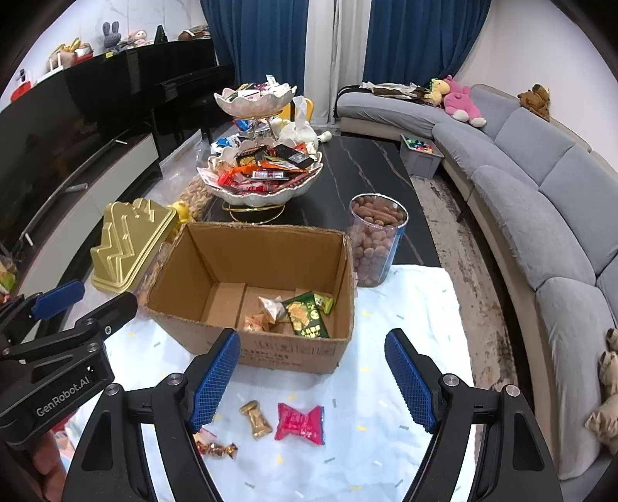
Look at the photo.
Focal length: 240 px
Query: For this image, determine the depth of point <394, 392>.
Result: 0.311 meters
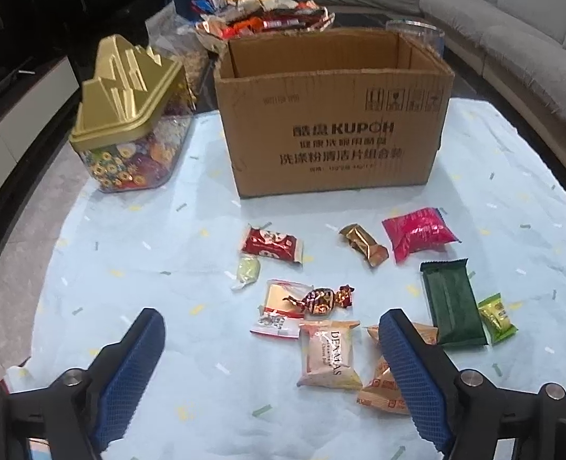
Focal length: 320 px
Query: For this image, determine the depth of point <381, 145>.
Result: 0.325 meters
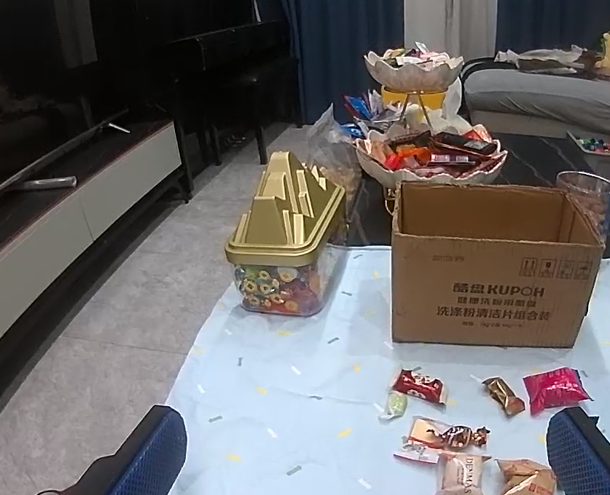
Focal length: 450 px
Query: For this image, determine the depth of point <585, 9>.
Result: 2.175 meters
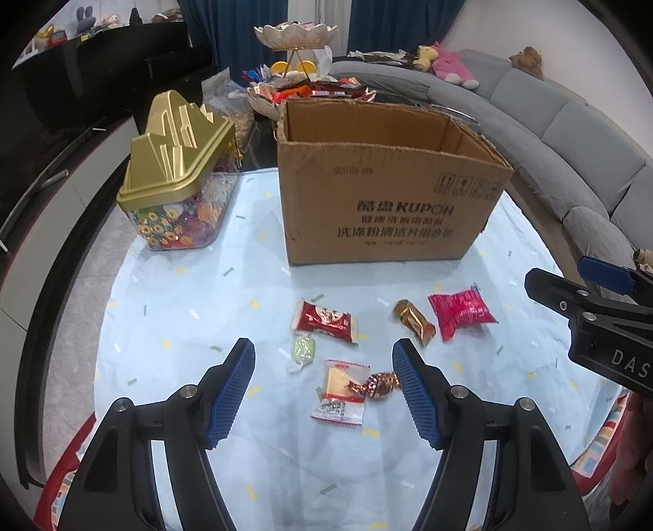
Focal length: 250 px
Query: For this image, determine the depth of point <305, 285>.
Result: 0.277 meters
